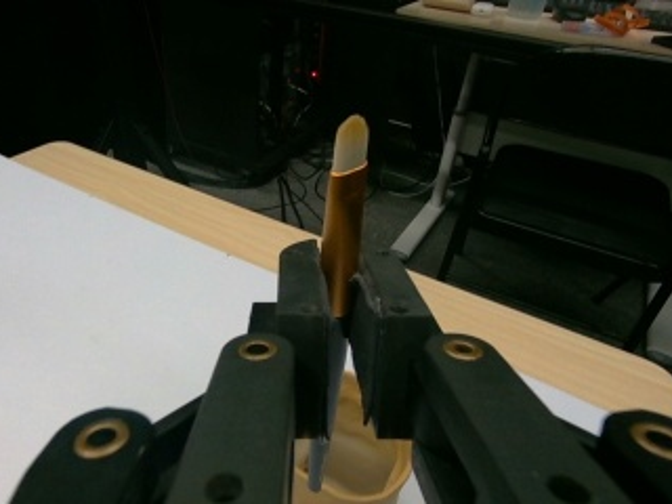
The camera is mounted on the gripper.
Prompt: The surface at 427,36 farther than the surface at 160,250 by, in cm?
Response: 48.2

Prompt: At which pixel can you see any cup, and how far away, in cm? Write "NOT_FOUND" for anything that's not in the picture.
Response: 366,463, 26.7 centimeters

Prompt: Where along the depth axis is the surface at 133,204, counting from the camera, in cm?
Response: 52.8

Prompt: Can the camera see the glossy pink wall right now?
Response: No

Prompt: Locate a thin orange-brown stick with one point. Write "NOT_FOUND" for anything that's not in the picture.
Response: 341,211

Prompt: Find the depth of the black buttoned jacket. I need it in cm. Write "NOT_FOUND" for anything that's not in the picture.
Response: NOT_FOUND

